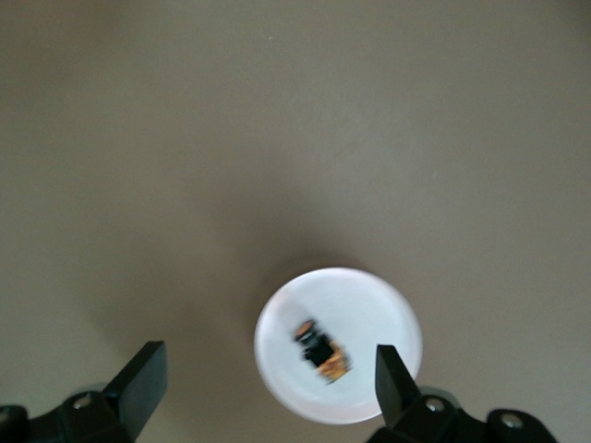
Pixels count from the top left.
Depth estimate for the spot at (354, 197), please. Answer in millimeters. Reply in plain English.
Answer:
The spot at (354, 197) has a depth from the camera of 403 millimetres.
Say how far the spot at (286, 92) is from the spot at (76, 74). Answer in millimeters. Reply in plain English.
Answer:
The real-world distance between the spot at (286, 92) and the spot at (76, 74) is approximately 255 millimetres.
Distance of the spot at (76, 74) from the lens in millimeters? Reply in plain English.
Answer:
The spot at (76, 74) is at a depth of 423 millimetres.
